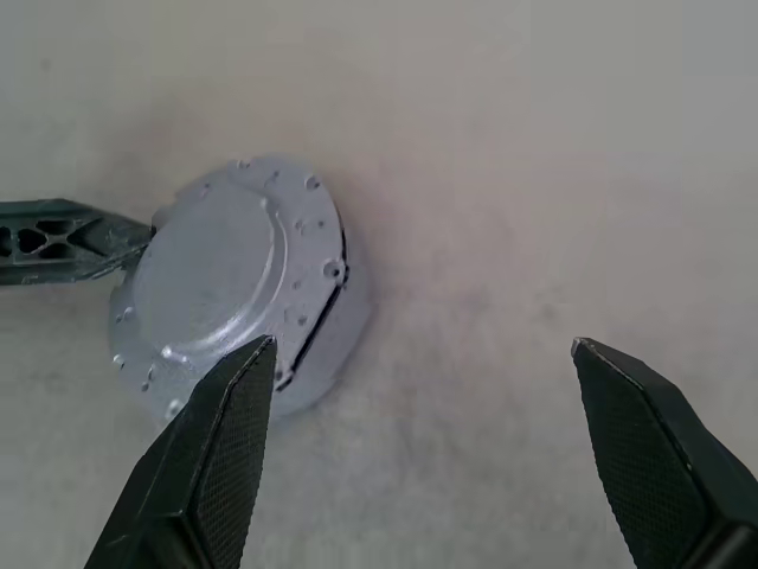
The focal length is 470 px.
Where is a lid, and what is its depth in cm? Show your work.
Pixel: (214, 273)
Opposite edges: (124, 377), (345, 232)
Size in the image = √((345 - 124)² + (377 - 232)²) = 264 px
True size ≈ 8.8 cm
Depth = focal length × true size / size in the image = 470 × 8.8 / 264 = 15.7 cm
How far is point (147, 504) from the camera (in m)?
0.06
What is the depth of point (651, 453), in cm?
7.1
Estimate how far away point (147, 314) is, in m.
0.15
